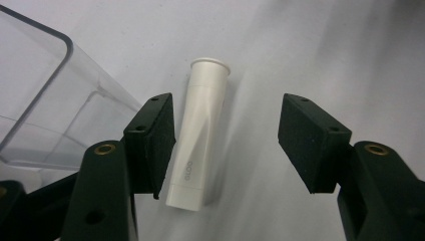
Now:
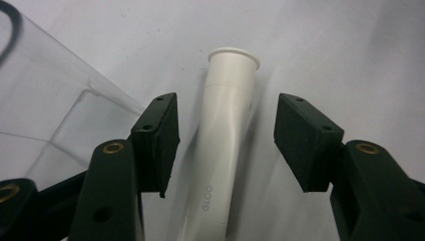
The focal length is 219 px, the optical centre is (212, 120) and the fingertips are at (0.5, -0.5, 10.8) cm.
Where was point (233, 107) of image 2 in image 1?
[208, 103]
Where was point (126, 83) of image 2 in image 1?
[127, 86]
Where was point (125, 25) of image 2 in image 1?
[126, 40]
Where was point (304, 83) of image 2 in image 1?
[267, 86]
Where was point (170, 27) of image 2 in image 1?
[162, 42]
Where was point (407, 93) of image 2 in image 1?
[346, 92]
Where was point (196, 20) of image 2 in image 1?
[183, 36]
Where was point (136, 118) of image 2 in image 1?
[131, 119]
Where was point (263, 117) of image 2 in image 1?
[233, 112]
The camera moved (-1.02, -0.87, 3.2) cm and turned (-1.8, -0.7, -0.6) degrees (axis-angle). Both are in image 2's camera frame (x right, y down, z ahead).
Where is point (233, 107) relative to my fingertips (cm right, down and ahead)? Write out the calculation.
In image 1: (208, 103)
Lens distortion: small
Corrected for the turn = (208, 103) rotated by (1.8, 0.7, 0.6) degrees = (211, 96)
Disparity in x = 211 - 233 = -22 px
Pixels from centre = 211 - 212 = -1 px
Depth = (focal length * move right - pixels from centre * move ahead) / disparity = (219 * (-1.02) - (-1) * 3.2) / (-22) = (-223.38 - (-3.2)) / (-22) = -220.18 / (-22) = 10.0 cm
Right of the camera = (x - centre x) * depth / focal length = (233 - 212) * 10.0 / 219 = 1.0 cm
Down from the camera = (y - centre y) * depth / focal length = (107 - 120) * 10.0 / 219 = -0.6 cm
From the fingertips = (right, down, depth) - fingertips = (1.0, -0.6, 10.0) - (0.5, -0.5, 10.8) = (0.5, -0.1, -0.8) cm
Would closing now pinch that exact spot? yes
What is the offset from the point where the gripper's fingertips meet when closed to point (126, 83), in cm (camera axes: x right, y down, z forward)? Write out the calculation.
In image 1: (127, 86)
Lens distortion: small
Corrected for the turn = (127, 86) rotated by (1.8, 0.7, 0.6) degrees = (130, 78)
Disparity in y = 78 - 83 = -5 px, too small to triangulate
Depth by eye ~ 13.3 cm
Right of the camera = (x - centre x) * depth / focal length = (126 - 212) * 13.3 / 219 = -5.2 cm
Down from the camera = (y - centre y) * depth / focal length = (83 - 120) * 13.3 / 219 = -2.2 cm
From the fingertips = (right, down, depth) - fingertips = (-5.2, -2.2, 13.3) - (0.5, -0.5, 10.8) = (-5.7, -1.7, 2.5) cm
Would closing now pinch that exact spot? no
